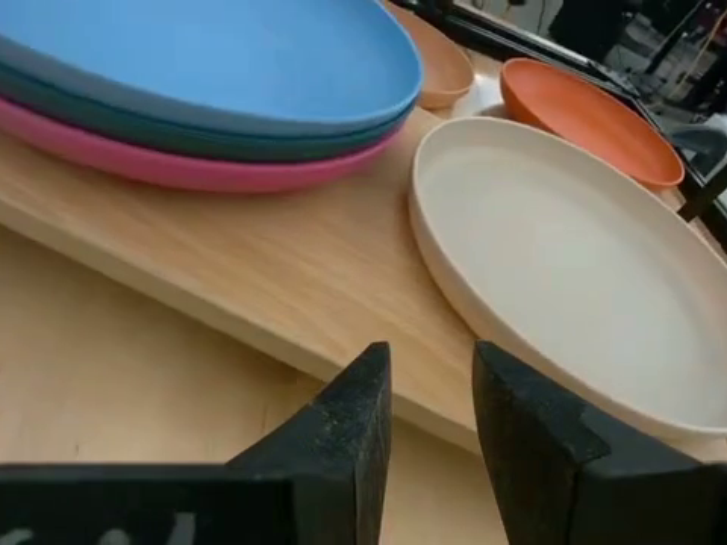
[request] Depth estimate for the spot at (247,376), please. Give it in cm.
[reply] 19.2 cm.
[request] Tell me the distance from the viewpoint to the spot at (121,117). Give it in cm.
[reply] 13.5 cm.
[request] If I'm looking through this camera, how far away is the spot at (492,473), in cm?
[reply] 8.9 cm.
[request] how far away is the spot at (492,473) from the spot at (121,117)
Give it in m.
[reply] 0.127 m.
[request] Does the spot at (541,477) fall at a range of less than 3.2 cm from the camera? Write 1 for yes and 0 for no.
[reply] 0
